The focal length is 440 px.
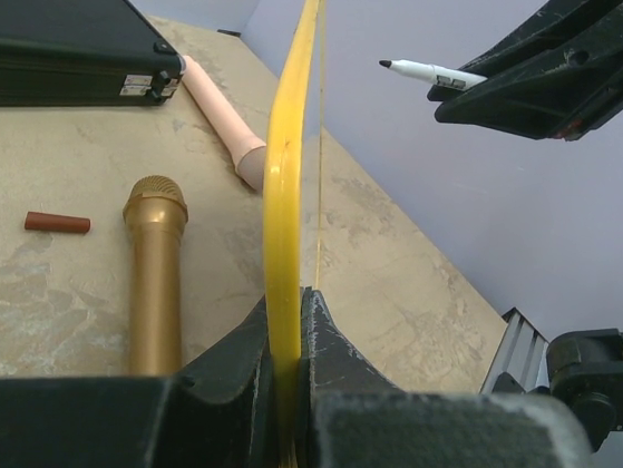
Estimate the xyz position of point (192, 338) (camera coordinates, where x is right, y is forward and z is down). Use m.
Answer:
(-0.088, 0.322, 0.077)

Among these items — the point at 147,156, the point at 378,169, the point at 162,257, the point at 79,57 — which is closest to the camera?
the point at 162,257

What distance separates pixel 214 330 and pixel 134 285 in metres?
0.073

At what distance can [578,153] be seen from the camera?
0.610m

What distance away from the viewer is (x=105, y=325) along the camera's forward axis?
0.948 feet

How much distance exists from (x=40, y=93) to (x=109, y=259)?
173 millimetres

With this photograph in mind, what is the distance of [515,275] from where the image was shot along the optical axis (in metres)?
0.685

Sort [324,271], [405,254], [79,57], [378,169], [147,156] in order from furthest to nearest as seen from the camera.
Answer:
[378,169], [405,254], [324,271], [147,156], [79,57]

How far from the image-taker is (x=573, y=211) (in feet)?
2.057

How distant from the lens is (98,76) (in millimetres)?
407

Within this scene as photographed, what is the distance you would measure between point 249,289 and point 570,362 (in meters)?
0.302

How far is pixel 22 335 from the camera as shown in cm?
25.5

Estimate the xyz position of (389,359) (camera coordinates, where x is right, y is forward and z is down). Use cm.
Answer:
(7.9, 44.0, 12.8)

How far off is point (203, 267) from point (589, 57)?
1.017 ft

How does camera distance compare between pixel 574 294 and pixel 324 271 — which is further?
pixel 574 294

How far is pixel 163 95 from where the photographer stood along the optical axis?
484 mm

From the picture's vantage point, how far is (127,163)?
409 mm

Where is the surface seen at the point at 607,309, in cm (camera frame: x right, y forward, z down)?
(43.6, 62.5, 11.1)

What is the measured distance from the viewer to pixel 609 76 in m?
0.239

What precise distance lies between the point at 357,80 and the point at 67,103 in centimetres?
49.6

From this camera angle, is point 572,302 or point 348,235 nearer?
point 348,235

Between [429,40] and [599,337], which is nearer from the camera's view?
[599,337]

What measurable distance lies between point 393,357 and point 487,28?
509 millimetres
